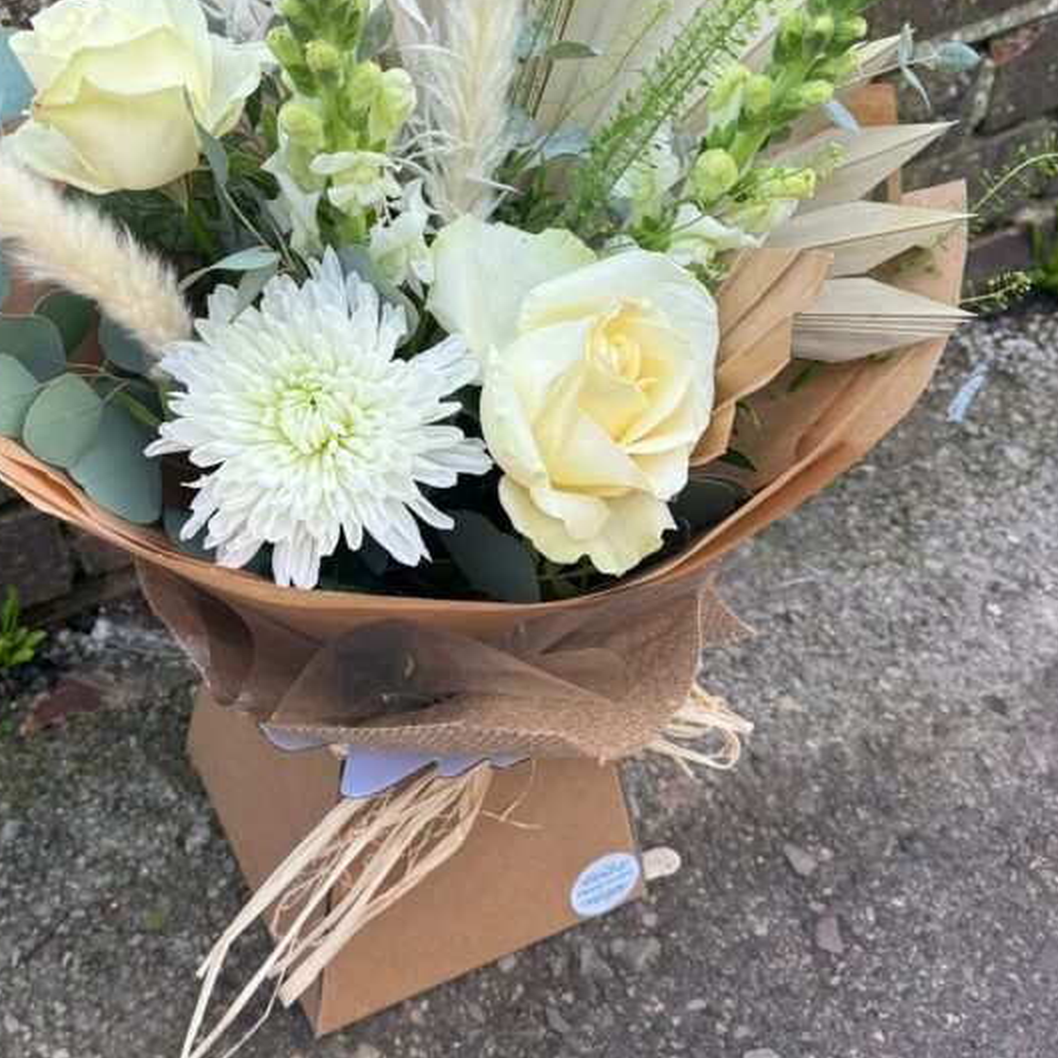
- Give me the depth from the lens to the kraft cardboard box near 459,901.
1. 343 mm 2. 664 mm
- 2. 664 mm
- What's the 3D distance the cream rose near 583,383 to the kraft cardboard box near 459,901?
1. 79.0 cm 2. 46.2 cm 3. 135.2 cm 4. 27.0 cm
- 4. 27.0 cm
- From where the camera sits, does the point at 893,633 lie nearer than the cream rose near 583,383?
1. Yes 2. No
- 2. No
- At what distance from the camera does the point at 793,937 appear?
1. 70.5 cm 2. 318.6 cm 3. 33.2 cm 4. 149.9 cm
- 1. 70.5 cm
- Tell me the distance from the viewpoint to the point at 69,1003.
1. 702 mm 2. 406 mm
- 1. 702 mm
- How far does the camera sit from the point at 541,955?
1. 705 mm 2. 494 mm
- 1. 705 mm
